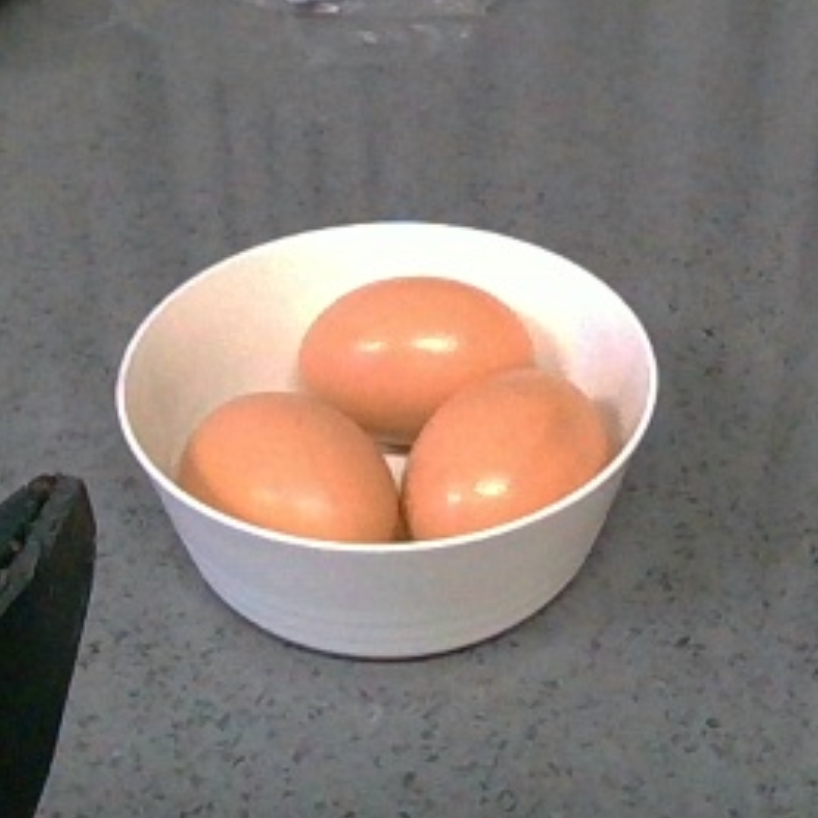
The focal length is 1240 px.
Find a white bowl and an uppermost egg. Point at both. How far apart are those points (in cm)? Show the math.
White bowl: at (219, 340), depth ≈ 30.1 cm
Uppermost egg: at (399, 340), depth ≈ 29.5 cm
Difference across the image ≈ 4.4 cm
Depth difference = 30.1 - 29.5 = 0.6 cm
Total distance = sqrt(difference across the image^2 + depth difference^2) = sqrt(4.4^2 + 0.6^2) = 4.4 cm
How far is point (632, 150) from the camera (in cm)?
47.8
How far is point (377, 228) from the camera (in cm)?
32.2
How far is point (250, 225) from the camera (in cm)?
42.2
